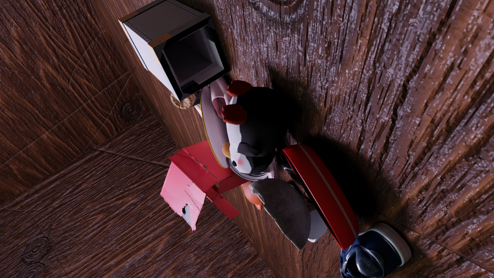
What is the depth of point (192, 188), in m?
0.998
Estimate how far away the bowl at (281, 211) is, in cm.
77.9
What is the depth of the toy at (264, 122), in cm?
69.8
